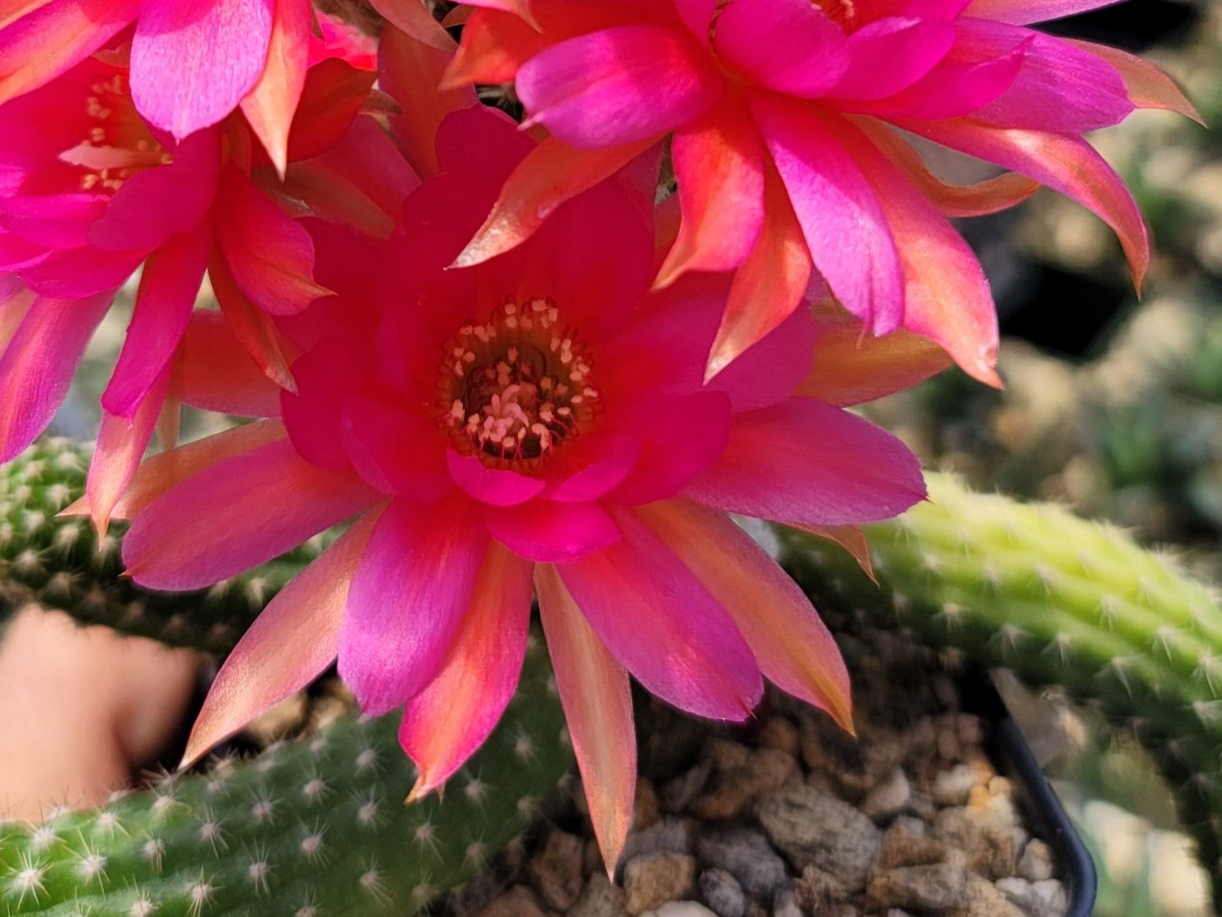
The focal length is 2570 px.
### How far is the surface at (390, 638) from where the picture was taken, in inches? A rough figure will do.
Around 8 in.

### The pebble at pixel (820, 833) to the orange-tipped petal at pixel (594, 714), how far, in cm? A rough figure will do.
Roughly 5 cm in a straight line.

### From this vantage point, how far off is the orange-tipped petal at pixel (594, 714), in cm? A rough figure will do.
22 cm from the camera.

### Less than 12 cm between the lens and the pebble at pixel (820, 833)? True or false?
False.

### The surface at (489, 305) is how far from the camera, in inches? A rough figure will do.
I'd say 9 in.

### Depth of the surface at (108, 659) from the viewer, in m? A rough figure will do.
Close to 0.31 m.

